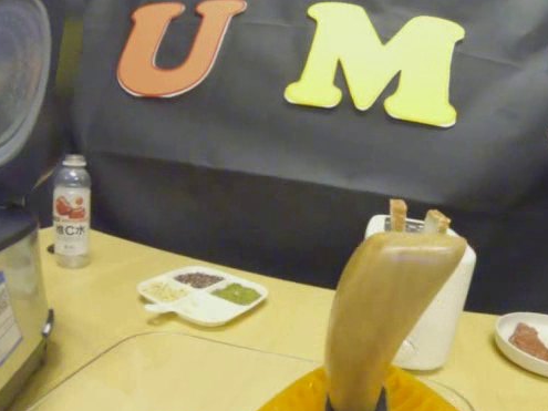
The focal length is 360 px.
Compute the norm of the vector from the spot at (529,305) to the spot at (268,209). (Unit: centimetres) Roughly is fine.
61cm
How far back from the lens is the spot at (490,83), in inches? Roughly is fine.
24in
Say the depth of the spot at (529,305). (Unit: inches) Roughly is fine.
23in
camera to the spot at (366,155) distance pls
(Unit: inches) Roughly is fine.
26in
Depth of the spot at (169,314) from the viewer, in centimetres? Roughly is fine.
43cm
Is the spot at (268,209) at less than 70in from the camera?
yes
